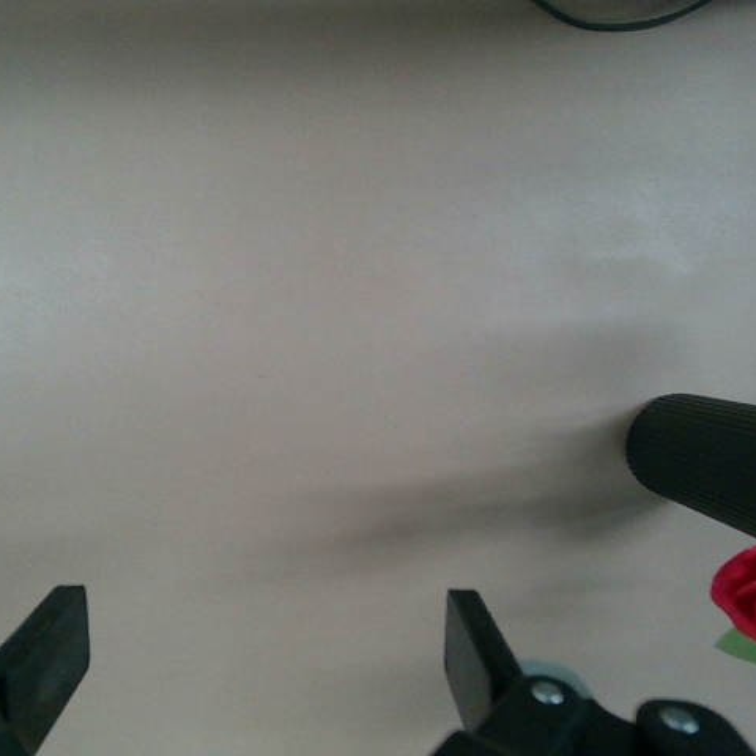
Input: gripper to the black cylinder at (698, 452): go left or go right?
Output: right
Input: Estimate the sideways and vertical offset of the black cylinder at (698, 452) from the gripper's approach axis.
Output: 0.308m right, then 0.030m down
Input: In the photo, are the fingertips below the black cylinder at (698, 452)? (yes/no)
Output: yes
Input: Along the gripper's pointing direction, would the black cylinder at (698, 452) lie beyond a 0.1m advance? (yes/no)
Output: yes
